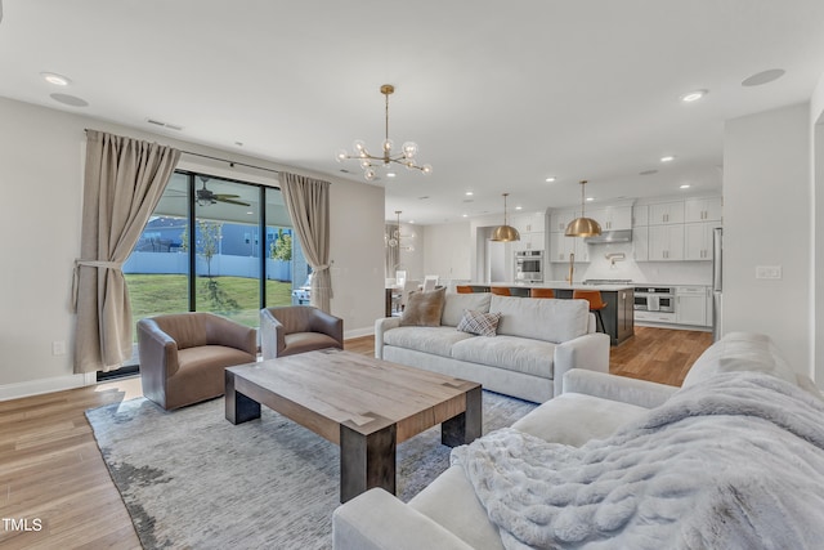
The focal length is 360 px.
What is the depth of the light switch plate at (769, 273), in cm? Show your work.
Opposite edges: (755, 272), (781, 272)
Real size ≈ 24.8 cm
Apparent size = 781 − 755 = 26 px
Depth = focal length × real size / apparent size = 360 × 24.8 / 26 = 343.4 cm
